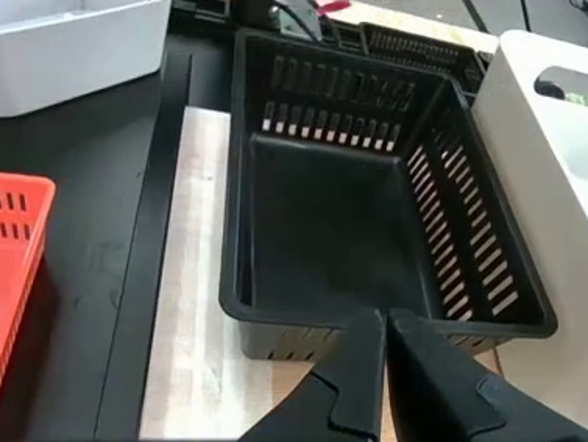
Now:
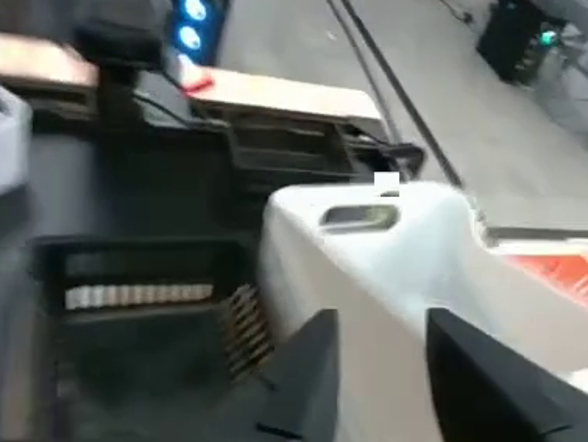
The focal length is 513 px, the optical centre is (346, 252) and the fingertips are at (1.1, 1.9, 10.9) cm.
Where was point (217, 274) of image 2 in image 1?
[410, 116]
